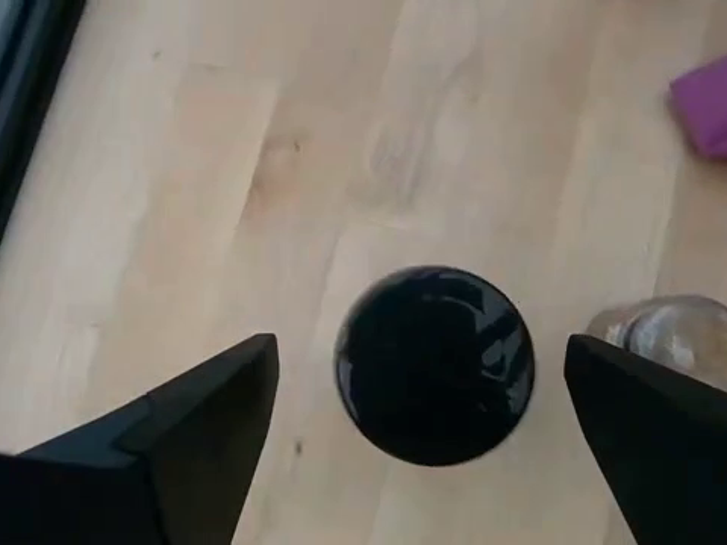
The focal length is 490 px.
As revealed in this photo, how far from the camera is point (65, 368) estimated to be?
22.7 centimetres

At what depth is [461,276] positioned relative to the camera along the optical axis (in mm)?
107

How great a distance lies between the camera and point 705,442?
0.07 m

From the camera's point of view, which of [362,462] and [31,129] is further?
[31,129]

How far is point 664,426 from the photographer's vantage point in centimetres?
7.4

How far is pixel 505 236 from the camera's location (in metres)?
0.22

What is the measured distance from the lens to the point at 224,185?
233 mm

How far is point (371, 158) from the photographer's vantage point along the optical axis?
0.23 meters

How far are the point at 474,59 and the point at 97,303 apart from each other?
0.693ft

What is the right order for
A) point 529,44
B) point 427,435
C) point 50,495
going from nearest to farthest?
point 50,495 → point 427,435 → point 529,44

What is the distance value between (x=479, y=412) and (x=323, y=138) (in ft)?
0.55

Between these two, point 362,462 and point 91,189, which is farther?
point 91,189

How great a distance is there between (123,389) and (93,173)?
0.10 metres

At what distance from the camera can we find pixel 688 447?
6.9 cm

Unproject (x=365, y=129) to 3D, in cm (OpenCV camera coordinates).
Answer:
(0.1, -6.7, 23.2)

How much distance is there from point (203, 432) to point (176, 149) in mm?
197

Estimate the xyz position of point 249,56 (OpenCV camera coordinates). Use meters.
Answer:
(-0.056, -0.106, 0.242)

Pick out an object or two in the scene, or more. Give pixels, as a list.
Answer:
- small clear-lidded jar [676, 336]
